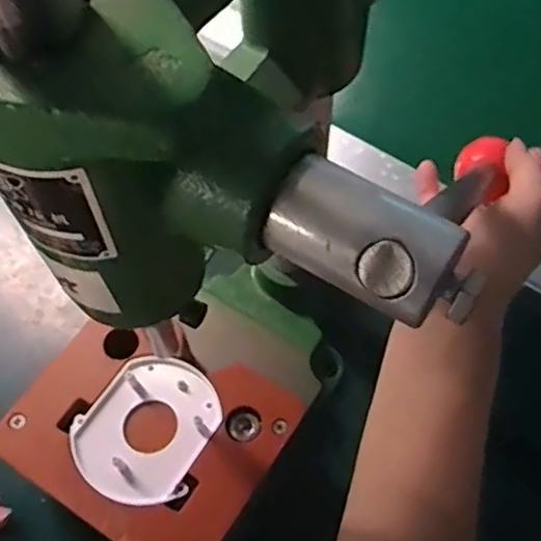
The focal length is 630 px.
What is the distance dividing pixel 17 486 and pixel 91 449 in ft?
0.291

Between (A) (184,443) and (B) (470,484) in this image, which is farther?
(A) (184,443)

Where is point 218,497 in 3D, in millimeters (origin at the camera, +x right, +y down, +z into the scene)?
(-24, 105, 289)

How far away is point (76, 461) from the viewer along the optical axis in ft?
0.982

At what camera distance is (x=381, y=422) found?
294 mm

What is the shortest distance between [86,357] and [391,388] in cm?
15.2

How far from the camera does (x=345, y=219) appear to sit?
14.6 cm

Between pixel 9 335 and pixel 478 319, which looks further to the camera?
pixel 9 335

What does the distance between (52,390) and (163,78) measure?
0.234 metres

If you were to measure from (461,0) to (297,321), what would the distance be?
1.394ft

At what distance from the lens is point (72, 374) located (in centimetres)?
31.8

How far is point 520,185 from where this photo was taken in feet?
0.964

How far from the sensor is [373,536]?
0.912ft

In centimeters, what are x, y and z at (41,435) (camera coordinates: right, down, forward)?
(-10.9, 7.9, 30.5)

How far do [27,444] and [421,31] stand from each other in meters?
0.536

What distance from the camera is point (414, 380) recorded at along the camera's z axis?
28.8 cm

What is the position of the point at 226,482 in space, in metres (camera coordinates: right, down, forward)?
(-0.020, 0.099, 0.293)

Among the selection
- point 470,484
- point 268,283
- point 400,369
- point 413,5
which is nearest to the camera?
point 470,484

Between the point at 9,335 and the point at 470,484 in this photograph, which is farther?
the point at 9,335

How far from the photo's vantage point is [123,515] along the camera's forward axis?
0.942ft

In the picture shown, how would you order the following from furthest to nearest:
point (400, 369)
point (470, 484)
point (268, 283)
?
1. point (268, 283)
2. point (400, 369)
3. point (470, 484)

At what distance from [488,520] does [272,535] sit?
18.8 centimetres

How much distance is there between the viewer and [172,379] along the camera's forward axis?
31.7 centimetres
